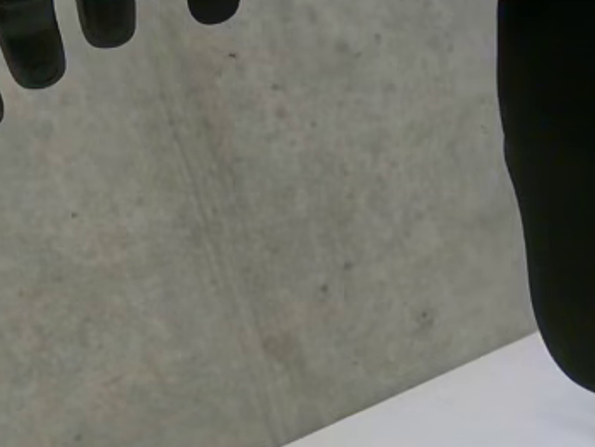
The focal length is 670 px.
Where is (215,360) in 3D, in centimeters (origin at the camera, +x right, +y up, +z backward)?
(-8.9, -15.0, -71.7)

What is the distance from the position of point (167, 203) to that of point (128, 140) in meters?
0.076

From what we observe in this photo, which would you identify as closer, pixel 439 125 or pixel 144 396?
pixel 144 396

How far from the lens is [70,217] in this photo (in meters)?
0.661

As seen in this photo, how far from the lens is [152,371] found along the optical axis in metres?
0.691

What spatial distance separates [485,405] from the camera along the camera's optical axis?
70.2 cm

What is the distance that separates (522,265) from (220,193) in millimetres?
404

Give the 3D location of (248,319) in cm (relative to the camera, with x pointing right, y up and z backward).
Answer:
(-5.5, -10.7, -73.2)

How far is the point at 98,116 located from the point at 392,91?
1.110ft

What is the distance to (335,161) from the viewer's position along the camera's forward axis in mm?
772

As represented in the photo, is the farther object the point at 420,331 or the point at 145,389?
the point at 420,331

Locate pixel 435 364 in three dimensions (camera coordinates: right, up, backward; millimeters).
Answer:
(167, -172, -821)

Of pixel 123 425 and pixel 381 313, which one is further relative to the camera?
pixel 381 313

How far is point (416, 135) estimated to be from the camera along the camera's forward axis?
812 mm

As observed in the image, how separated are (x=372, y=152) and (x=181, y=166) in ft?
0.738

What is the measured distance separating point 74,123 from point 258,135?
0.195 m

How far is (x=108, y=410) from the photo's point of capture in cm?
67.2

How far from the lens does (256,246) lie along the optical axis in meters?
0.736

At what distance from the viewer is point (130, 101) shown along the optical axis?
2.249 feet

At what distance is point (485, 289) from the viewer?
84.9 cm

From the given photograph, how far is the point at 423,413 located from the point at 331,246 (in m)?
0.210
